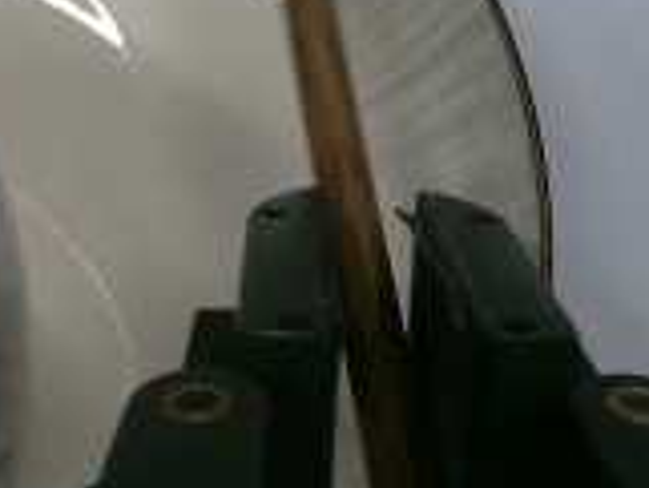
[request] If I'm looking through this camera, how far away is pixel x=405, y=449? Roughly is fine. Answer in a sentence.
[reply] Looking through the camera, pixel x=405, y=449 is about 9 cm away.
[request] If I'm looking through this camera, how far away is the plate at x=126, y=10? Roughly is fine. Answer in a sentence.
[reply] Looking through the camera, the plate at x=126, y=10 is about 14 cm away.
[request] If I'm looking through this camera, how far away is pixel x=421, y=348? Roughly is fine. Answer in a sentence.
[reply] Looking through the camera, pixel x=421, y=348 is about 9 cm away.
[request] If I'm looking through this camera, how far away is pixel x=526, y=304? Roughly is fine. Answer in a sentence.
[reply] Looking through the camera, pixel x=526, y=304 is about 8 cm away.
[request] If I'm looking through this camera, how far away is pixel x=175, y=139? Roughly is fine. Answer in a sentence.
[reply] Looking through the camera, pixel x=175, y=139 is about 14 cm away.
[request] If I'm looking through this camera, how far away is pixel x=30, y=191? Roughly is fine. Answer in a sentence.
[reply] Looking through the camera, pixel x=30, y=191 is about 14 cm away.
